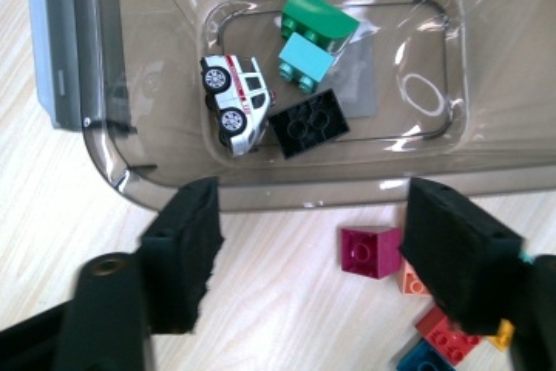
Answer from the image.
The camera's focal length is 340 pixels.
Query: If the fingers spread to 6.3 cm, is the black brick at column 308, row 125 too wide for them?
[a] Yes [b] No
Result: b
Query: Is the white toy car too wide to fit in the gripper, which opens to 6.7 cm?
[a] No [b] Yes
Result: a
